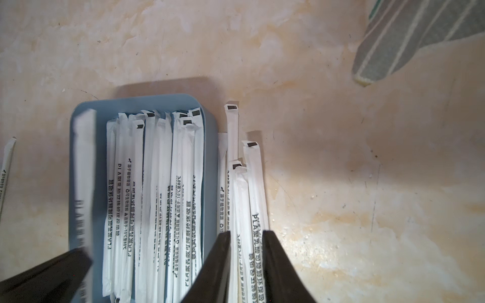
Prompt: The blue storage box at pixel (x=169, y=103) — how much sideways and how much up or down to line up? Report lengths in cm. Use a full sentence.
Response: The in-plane displacement between the gripper axis and the blue storage box at pixel (x=169, y=103) amounts to 8.3 centimetres left and 4.6 centimetres up.

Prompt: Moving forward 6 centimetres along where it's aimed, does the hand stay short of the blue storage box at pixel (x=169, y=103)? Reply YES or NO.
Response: YES

